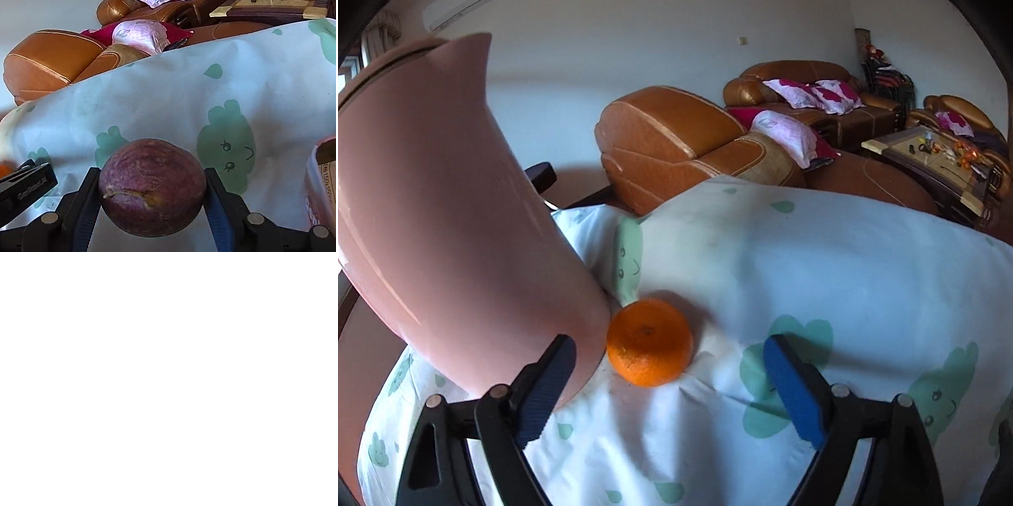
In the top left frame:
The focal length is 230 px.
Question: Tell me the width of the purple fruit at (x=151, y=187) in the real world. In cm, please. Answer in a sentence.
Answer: The breadth of the purple fruit at (x=151, y=187) is about 4.6 cm.

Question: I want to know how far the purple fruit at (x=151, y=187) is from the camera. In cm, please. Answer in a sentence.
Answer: From the lens, the purple fruit at (x=151, y=187) is about 8.9 cm away.

